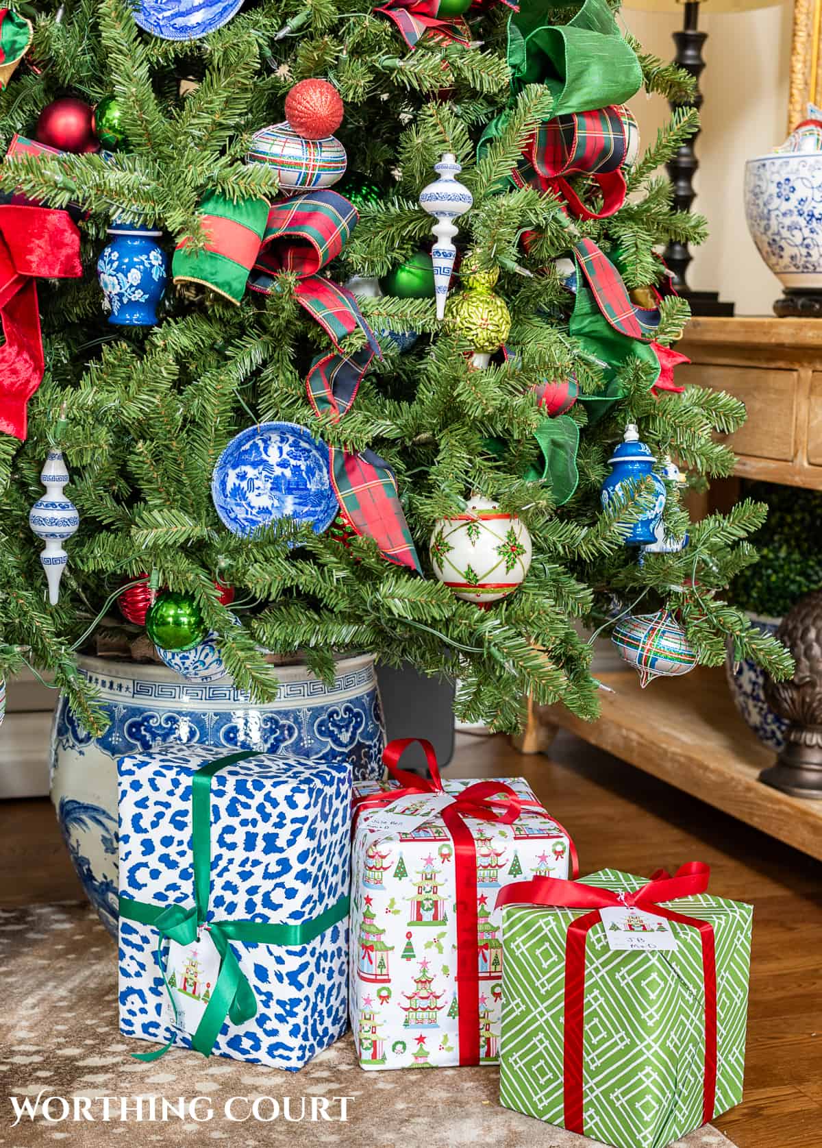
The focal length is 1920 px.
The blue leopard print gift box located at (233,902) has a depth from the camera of 2.18 metres.
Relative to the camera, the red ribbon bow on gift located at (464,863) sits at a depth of 2.20 metres.
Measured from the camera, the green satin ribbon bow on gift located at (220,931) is 2.17 metres away.
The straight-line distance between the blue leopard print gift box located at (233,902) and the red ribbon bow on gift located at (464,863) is 0.27 metres.
